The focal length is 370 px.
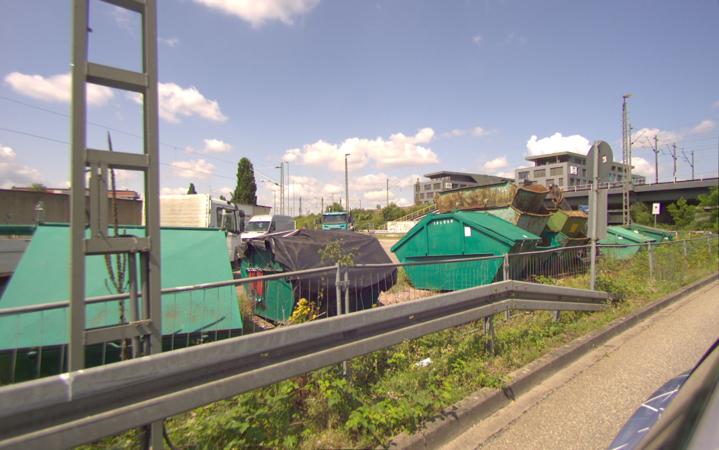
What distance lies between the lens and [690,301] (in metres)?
6.98

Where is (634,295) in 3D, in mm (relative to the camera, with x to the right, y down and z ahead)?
(5140, 1317, 6823)

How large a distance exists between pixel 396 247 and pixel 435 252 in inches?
48.9

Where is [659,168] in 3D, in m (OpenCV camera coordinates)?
(46.48, -7.73, 56.72)

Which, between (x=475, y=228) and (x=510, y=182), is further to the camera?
(x=510, y=182)

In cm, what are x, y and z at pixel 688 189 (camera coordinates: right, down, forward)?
(4245, -384, 4732)

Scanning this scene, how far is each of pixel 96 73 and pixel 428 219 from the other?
27.6ft

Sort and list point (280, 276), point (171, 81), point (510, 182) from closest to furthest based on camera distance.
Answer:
point (171, 81)
point (280, 276)
point (510, 182)

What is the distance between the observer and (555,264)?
11791mm

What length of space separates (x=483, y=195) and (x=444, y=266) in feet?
9.81

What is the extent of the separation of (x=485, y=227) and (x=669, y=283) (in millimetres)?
3926

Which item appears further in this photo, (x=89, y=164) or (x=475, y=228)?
(x=475, y=228)

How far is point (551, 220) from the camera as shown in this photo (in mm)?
11906

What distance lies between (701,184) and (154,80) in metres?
60.3

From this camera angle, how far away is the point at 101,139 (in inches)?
69.5

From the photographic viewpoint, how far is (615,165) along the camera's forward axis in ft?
18.4

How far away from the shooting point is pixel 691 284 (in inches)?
321

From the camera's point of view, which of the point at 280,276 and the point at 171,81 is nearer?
the point at 171,81

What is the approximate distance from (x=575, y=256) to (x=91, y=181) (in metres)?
15.6

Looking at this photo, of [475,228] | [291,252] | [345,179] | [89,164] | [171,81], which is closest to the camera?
[89,164]

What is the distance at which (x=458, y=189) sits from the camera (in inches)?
461

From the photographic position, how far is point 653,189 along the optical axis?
50727 mm

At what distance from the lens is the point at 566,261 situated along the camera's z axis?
1233 centimetres
